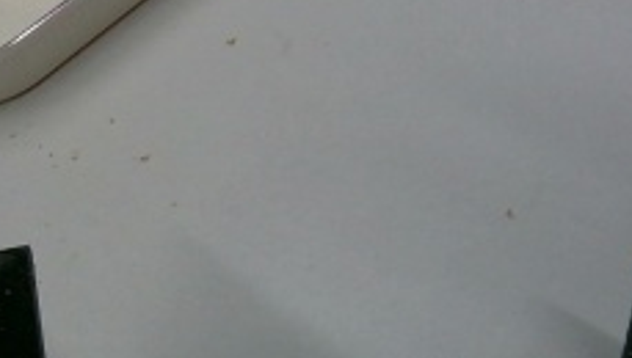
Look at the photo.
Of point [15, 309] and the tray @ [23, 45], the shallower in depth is point [15, 309].
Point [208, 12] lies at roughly 182 millimetres from the camera.
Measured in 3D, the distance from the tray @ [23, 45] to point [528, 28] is 131 millimetres.
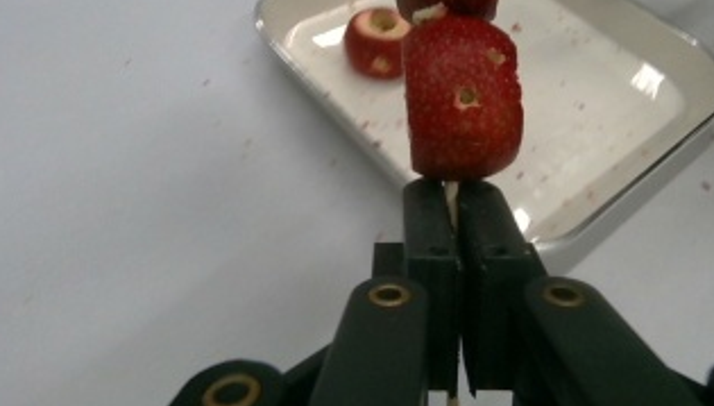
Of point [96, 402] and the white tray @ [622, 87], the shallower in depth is point [96, 402].
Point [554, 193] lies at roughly 165 millimetres from the camera.
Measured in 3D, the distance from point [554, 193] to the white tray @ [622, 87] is 72 millimetres.
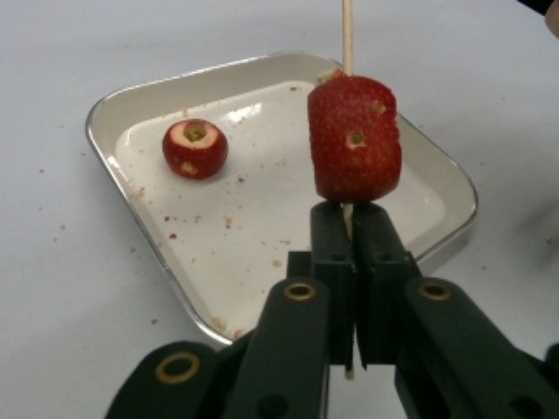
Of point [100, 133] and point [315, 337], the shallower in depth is point [315, 337].
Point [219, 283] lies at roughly 153 millimetres from the camera.
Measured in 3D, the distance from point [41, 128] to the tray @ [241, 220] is 113 millimetres.
